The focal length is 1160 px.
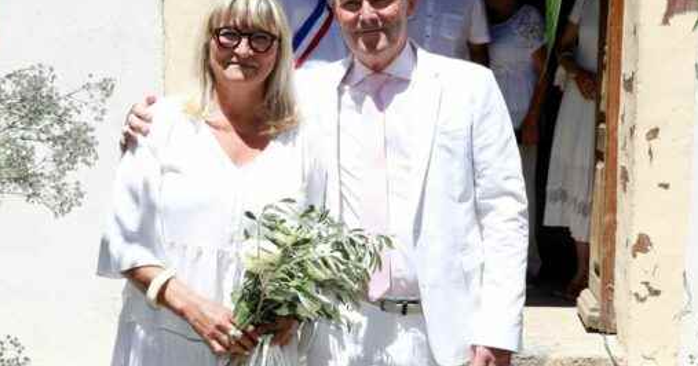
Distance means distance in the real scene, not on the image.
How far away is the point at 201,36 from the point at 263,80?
0.59 feet

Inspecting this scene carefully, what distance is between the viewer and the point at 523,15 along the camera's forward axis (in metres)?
6.53

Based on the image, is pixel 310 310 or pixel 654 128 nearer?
pixel 310 310

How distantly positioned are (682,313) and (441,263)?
7.61ft

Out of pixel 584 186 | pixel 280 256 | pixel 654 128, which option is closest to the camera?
pixel 280 256

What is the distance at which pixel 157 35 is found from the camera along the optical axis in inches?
192

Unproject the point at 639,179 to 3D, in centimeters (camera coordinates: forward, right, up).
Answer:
(481, 119, 1)

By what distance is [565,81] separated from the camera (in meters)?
6.36

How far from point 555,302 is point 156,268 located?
399 cm

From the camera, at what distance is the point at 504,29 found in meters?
6.51

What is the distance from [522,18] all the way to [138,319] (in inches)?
166

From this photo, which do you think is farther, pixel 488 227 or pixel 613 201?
pixel 613 201

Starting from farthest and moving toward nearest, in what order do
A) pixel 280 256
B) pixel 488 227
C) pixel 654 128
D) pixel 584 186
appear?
pixel 584 186 → pixel 654 128 → pixel 488 227 → pixel 280 256

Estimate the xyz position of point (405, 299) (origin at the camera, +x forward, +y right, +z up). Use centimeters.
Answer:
(290, 14, -29)

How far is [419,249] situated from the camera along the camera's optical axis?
2890mm

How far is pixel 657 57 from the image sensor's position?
15.5 feet

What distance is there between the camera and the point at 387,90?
299 centimetres

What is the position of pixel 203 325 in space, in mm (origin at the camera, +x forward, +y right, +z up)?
(2606, -328, -320)

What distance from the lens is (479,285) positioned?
2984mm

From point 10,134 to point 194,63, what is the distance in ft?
1.86

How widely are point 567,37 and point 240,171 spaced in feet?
12.8

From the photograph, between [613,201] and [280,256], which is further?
[613,201]

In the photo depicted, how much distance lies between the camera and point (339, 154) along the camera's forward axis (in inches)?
115
